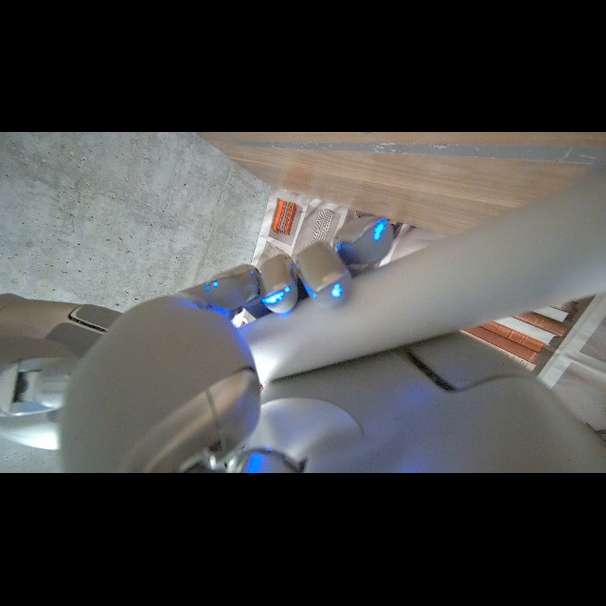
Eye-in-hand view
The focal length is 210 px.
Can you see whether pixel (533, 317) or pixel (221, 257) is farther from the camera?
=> pixel (221, 257)
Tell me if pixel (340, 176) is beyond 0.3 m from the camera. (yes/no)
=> yes
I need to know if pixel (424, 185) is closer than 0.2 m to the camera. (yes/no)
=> no
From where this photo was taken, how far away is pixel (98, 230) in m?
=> 0.620
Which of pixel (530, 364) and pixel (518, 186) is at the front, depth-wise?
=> pixel (518, 186)
